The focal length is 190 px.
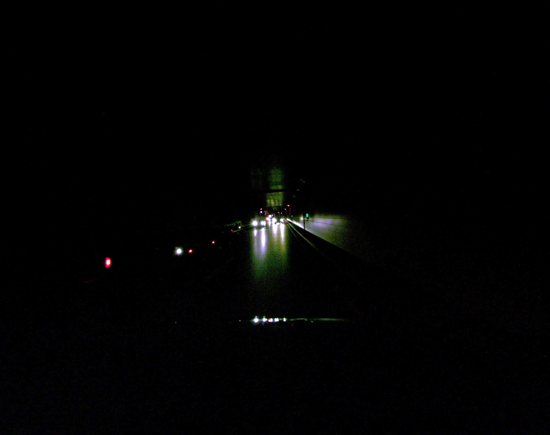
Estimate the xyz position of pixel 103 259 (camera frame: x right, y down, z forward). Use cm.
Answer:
(-230, 53, 258)

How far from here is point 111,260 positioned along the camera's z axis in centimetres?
278

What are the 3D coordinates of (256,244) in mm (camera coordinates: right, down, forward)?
(-1208, 1533, 12086)

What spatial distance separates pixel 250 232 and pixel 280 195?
7961mm

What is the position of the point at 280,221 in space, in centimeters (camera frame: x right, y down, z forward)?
(90, 32, 4324)

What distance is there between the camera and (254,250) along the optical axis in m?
10.00

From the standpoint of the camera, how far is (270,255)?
8.41 meters

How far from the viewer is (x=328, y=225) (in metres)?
9.51

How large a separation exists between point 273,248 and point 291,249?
3.66 ft

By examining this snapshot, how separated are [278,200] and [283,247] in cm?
2639

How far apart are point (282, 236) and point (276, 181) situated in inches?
186

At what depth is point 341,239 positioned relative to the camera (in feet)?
24.7

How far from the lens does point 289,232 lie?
18.9 m

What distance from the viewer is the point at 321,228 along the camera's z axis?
435 inches

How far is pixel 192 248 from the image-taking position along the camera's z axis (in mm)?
5423

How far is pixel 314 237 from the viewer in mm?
12923
